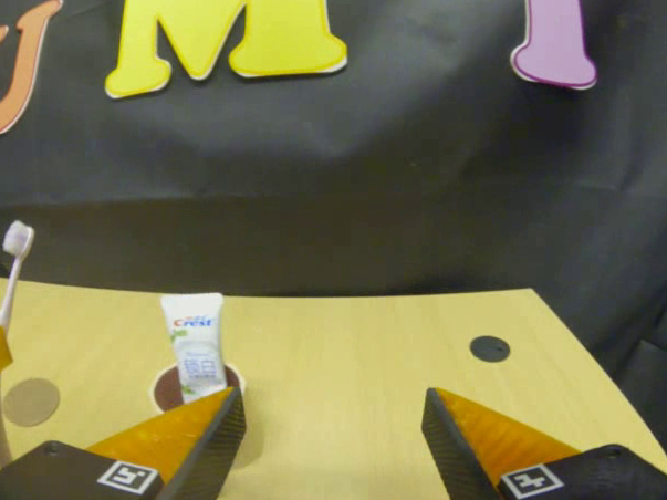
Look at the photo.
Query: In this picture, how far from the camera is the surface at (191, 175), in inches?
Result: 18.9 inches
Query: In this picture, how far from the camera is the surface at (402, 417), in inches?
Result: 12.6 inches
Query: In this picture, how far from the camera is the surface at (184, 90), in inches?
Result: 17.0 inches
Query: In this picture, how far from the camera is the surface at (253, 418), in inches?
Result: 12.7 inches
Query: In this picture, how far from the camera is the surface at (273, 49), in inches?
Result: 15.9 inches
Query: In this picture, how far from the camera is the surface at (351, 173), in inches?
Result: 18.5 inches
